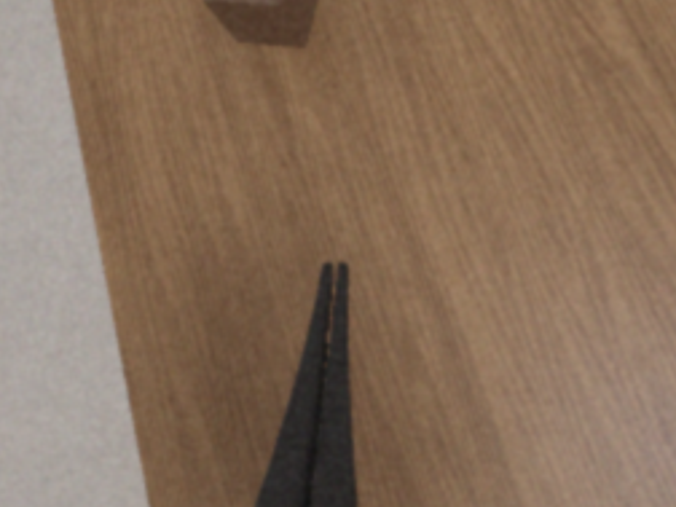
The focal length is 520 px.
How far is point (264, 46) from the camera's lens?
0.249 metres

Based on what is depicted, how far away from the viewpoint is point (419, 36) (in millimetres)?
229

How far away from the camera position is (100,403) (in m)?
0.961

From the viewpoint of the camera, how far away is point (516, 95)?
0.700ft
